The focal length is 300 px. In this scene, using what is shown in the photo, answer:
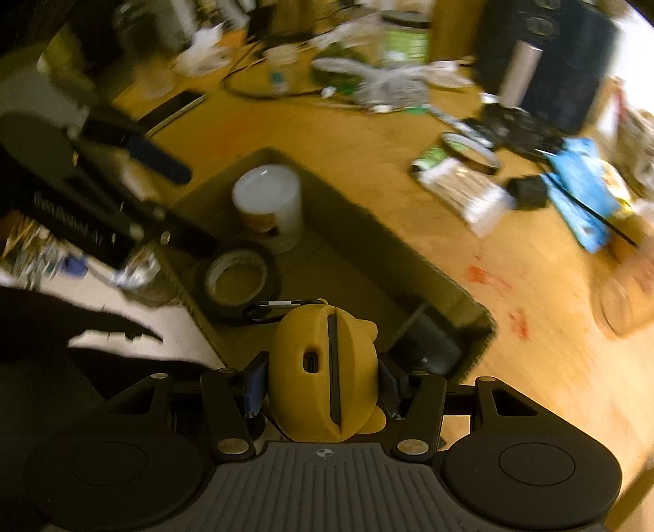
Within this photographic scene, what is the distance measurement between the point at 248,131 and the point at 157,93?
0.934ft

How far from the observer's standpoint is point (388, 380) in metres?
0.103

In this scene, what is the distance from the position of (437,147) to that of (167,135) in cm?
38.8

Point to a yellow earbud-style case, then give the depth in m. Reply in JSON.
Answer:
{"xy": [323, 377], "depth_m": 0.100}

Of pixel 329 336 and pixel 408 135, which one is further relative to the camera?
pixel 408 135

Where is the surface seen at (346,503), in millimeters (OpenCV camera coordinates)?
(3, 36, 42)

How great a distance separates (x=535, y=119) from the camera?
36.8cm

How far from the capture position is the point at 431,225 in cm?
29.0

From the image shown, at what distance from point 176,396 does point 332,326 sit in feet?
0.193

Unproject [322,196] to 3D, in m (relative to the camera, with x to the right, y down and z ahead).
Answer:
(-0.003, -0.069, 0.227)

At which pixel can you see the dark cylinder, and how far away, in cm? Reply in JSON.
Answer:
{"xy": [429, 344], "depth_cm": 17.6}

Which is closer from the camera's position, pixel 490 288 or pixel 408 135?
pixel 490 288

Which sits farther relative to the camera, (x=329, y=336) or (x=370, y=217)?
(x=370, y=217)

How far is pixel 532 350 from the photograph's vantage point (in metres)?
0.228

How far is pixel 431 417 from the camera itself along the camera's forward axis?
0.221 ft

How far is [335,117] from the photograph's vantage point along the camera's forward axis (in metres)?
0.379

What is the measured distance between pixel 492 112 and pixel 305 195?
1.208ft

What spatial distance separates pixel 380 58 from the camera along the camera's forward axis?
1.503 feet

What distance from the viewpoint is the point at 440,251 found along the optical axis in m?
0.276
